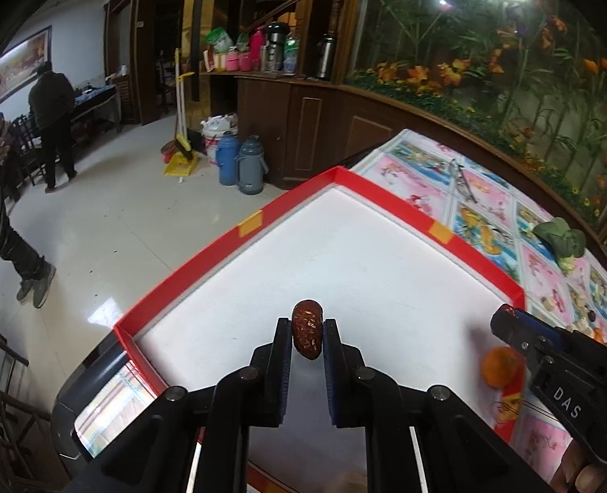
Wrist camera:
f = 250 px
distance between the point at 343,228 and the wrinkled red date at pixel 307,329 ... 136 mm
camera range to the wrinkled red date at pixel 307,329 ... 107 mm
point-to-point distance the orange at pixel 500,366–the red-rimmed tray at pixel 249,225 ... 220 mm
